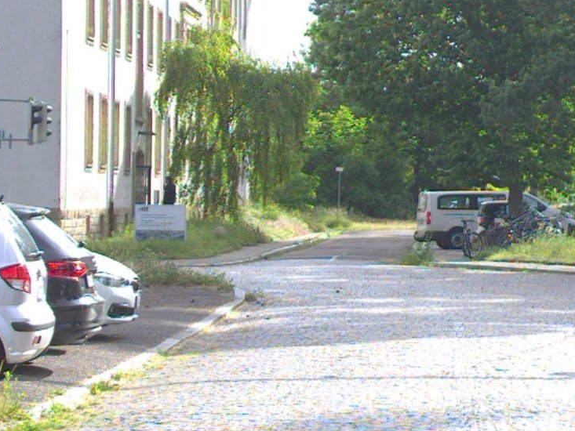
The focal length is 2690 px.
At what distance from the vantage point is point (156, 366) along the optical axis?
25.6 meters

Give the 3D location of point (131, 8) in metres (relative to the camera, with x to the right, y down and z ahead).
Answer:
(-4.49, -5.93, 77.79)

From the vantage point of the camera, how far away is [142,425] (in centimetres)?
1869

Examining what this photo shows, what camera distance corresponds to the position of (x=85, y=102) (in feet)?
227

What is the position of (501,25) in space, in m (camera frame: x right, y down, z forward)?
(6.10, -5.38, 76.36)

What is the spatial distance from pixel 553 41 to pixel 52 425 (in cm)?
5686

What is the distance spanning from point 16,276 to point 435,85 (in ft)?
189

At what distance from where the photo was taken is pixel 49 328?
1984 cm

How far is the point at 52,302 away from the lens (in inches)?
786

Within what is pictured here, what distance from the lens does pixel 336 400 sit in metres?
20.6

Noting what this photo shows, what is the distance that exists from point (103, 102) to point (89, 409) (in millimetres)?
51989

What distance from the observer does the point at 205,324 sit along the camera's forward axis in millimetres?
33089

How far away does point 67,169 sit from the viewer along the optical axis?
6908cm

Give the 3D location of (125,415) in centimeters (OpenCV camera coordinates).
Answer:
(-118, 146, 1970)

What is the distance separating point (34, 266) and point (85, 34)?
49495 mm

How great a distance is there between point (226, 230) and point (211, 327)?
43.5 metres

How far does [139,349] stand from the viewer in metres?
27.6
